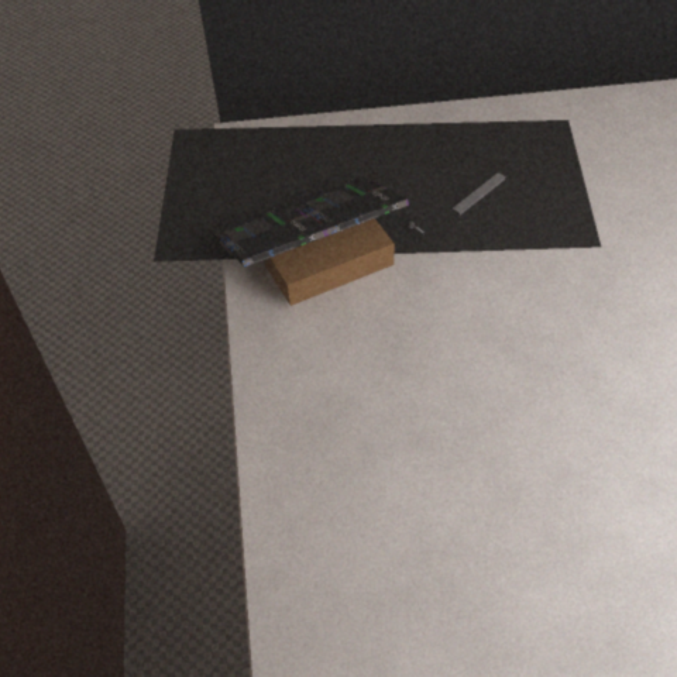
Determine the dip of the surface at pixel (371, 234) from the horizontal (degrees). 0 deg
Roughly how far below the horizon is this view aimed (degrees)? 51 deg
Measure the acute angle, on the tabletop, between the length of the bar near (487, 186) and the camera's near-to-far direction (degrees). 48 deg
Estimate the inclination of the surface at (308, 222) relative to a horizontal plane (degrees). 25 deg
